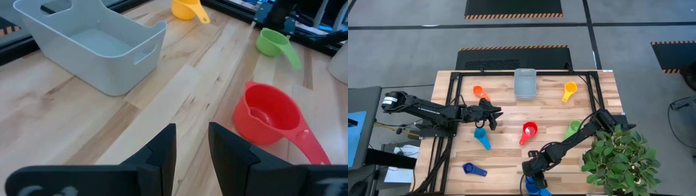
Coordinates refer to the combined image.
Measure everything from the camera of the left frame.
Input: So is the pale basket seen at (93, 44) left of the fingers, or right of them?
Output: left
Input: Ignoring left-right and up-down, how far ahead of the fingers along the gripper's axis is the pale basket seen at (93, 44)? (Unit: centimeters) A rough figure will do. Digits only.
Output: 27
